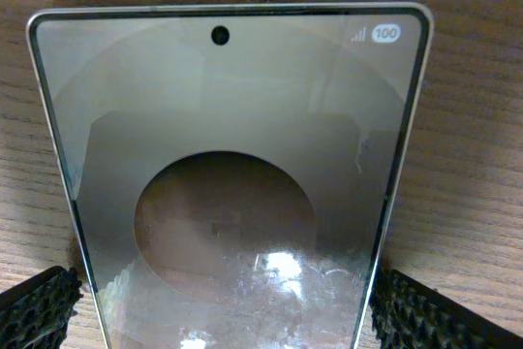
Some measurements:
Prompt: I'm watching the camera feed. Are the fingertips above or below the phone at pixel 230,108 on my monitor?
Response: below

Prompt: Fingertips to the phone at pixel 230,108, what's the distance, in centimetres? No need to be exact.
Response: 6 centimetres

